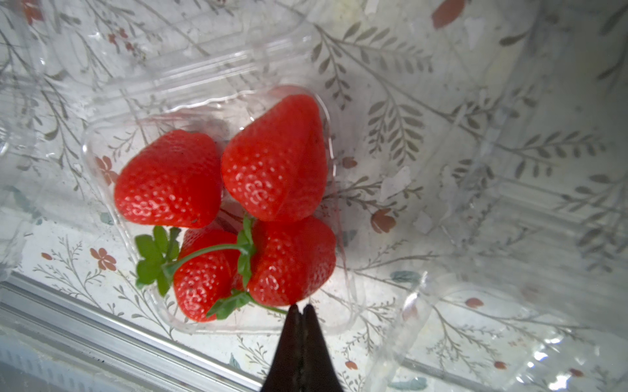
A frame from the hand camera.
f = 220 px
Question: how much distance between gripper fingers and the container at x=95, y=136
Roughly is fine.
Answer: 14 cm

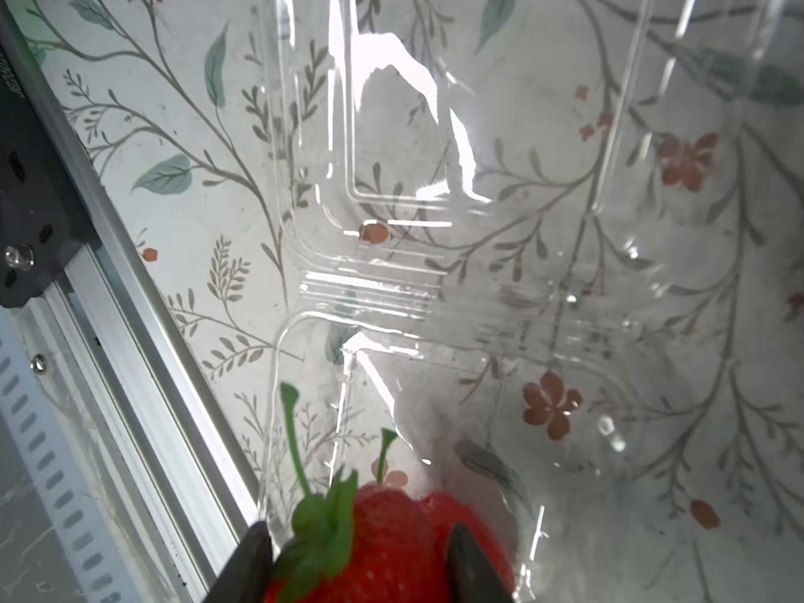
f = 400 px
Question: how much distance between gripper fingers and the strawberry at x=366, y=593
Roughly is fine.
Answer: 2 cm

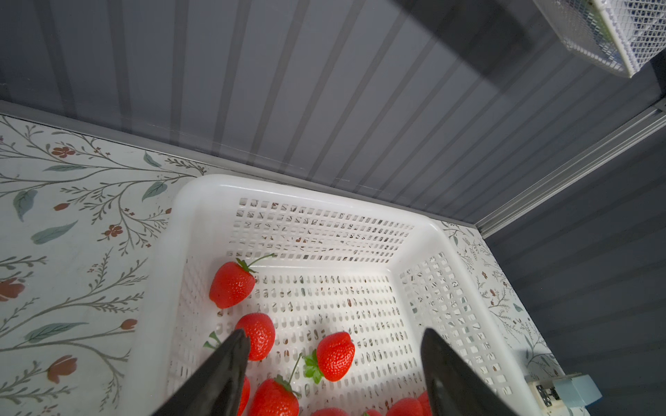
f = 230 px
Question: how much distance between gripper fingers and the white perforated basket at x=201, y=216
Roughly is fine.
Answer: 16 cm

